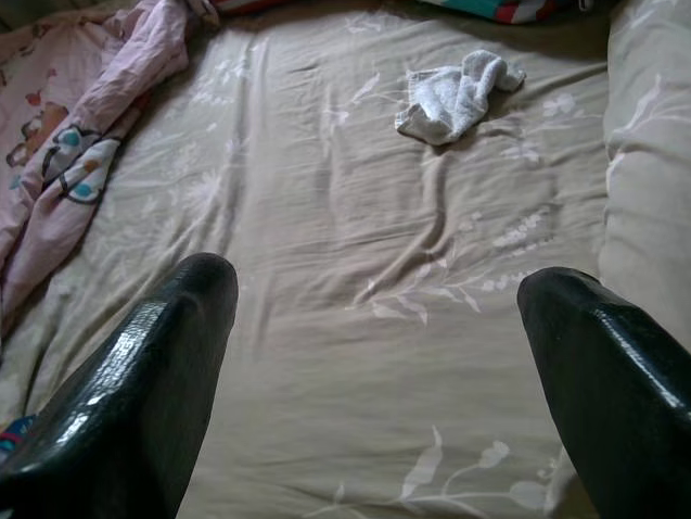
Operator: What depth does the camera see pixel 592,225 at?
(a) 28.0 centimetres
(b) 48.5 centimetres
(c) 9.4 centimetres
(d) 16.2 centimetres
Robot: (b)
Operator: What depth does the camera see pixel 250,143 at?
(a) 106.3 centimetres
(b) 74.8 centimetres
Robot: (b)
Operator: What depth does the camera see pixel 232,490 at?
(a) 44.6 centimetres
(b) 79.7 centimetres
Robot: (a)
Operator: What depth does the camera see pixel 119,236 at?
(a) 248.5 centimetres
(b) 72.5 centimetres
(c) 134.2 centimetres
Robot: (b)
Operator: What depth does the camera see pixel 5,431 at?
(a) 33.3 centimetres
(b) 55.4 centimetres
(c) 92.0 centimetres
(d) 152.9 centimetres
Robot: (b)
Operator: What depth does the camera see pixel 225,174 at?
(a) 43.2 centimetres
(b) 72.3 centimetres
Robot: (b)
